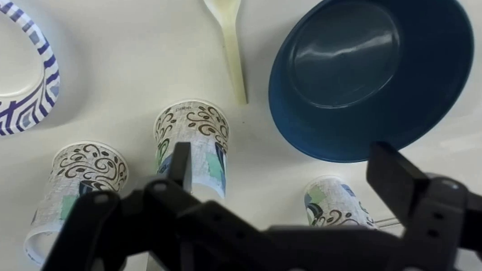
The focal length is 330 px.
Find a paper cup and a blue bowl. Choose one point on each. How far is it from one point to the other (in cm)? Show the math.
Paper cup: pixel (90, 166), depth ≈ 35.4 cm
Blue bowl: pixel (372, 64), depth ≈ 34.5 cm
Offset across the image ≈ 31.7 cm
Depth offset = 35.4 − 34.5 = 0.9 cm
Distance = √(offset across the image² + depth offset²) = √(31.7² + 0.9²) = 31.7 cm
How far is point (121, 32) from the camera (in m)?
0.315
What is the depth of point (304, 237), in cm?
9.3
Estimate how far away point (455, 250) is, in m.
0.079
